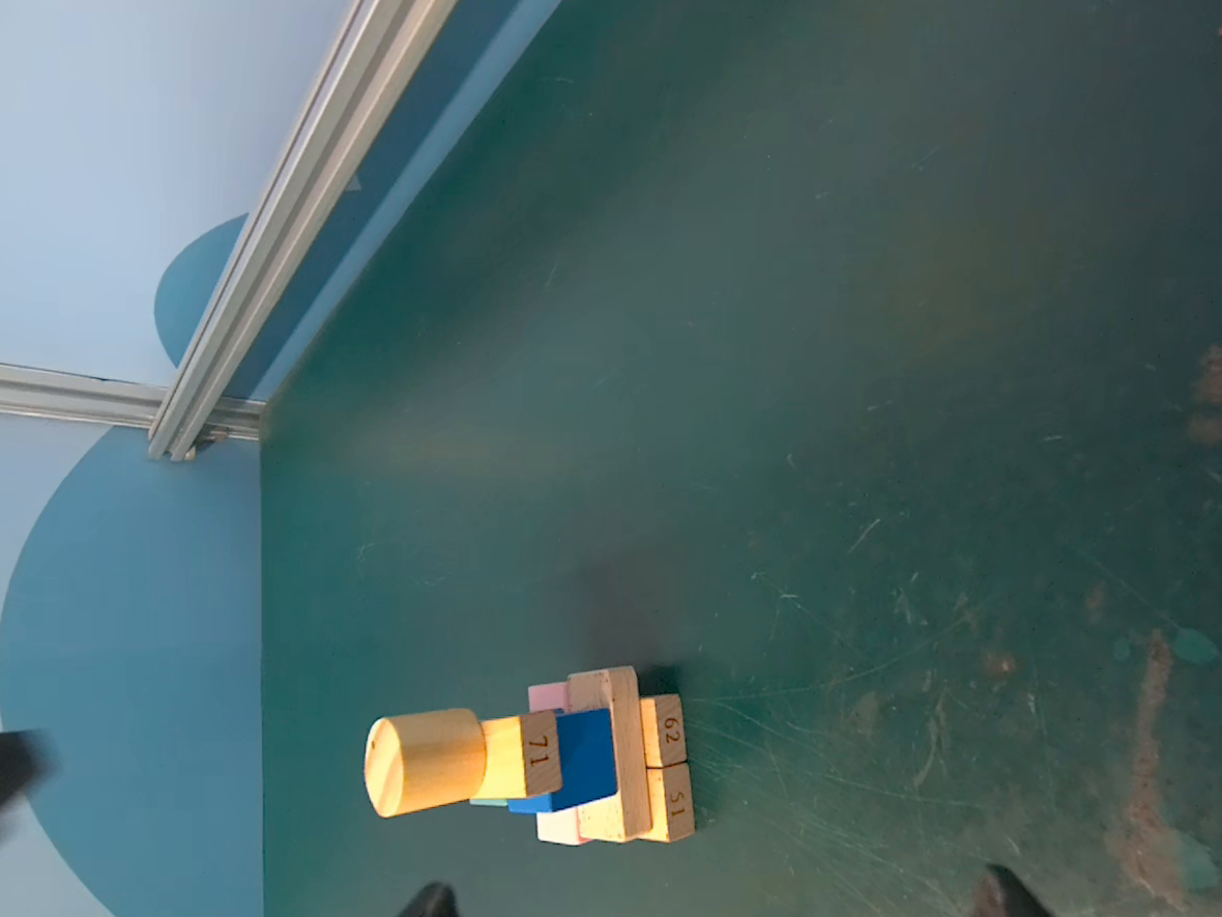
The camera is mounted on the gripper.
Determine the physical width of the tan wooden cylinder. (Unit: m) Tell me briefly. Just about 0.039 m.
